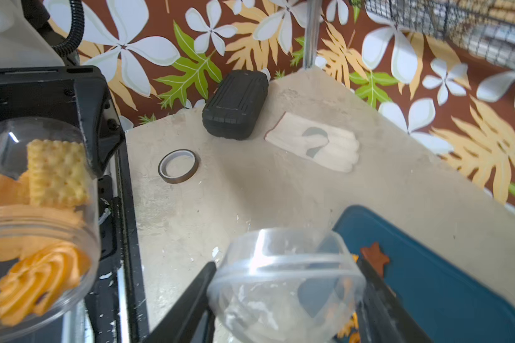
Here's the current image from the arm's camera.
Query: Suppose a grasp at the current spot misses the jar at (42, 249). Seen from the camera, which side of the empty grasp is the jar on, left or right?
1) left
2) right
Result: 1
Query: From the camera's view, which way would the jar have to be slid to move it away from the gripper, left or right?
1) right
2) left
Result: 2
